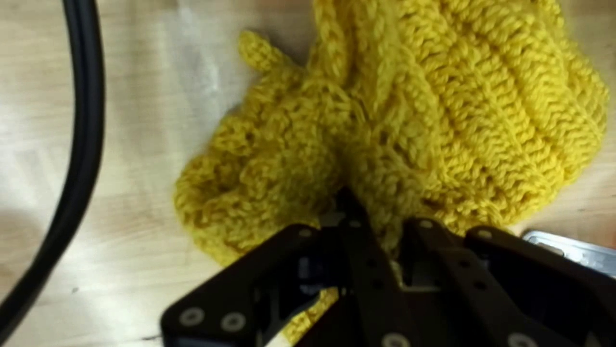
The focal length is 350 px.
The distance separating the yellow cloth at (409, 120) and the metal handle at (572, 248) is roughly 5 inches.
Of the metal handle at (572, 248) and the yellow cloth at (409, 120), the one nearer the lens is the yellow cloth.
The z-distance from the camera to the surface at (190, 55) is 6 inches.
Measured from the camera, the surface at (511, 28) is 6 inches away.
